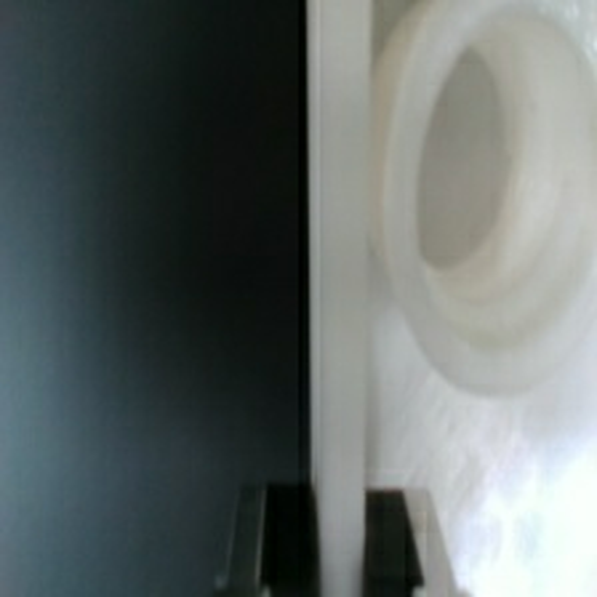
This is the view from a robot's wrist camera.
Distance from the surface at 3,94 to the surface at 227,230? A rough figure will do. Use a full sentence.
In the real scene, the surface at 227,230 and the surface at 3,94 are separated by 5 cm, point to point.

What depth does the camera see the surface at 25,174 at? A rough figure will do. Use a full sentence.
The surface at 25,174 has a depth from the camera of 9 cm.

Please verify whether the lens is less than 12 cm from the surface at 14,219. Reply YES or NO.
YES

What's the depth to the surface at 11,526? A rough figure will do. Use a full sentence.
The z-distance from the camera to the surface at 11,526 is 11 cm.

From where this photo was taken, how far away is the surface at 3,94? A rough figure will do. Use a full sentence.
From the look of it, the surface at 3,94 is 9 cm from the camera.

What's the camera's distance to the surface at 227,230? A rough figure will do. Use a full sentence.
Along the camera's viewing axis, the surface at 227,230 is 10 cm out.

